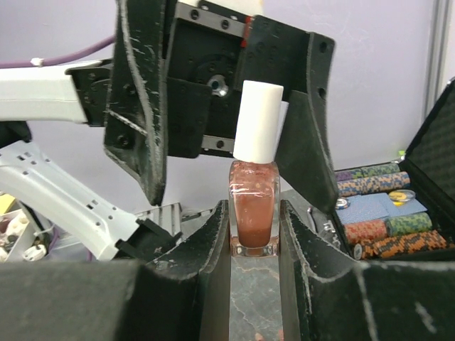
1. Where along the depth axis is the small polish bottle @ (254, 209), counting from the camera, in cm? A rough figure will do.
12 centimeters from the camera.
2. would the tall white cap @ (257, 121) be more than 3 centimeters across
no
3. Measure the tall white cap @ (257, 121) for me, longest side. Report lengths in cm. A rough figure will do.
It's about 3 centimeters long.
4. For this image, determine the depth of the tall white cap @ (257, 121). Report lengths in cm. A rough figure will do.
Roughly 12 centimeters.
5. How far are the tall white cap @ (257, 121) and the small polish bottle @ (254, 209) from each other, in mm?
Roughly 34 millimeters.
